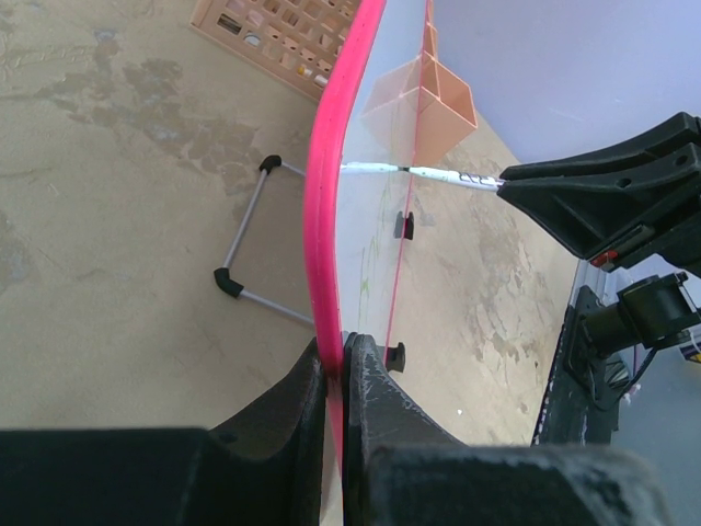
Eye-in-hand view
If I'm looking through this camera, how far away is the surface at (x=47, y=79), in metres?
0.356 metres

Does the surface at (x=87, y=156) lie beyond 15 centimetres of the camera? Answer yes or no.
yes

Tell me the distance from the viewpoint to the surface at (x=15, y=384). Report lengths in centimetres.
25.9 centimetres

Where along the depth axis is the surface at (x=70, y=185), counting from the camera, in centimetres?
32.8 centimetres

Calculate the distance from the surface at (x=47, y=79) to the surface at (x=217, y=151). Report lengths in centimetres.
13.1 centimetres

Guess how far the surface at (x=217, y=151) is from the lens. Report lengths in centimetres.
42.1 centimetres

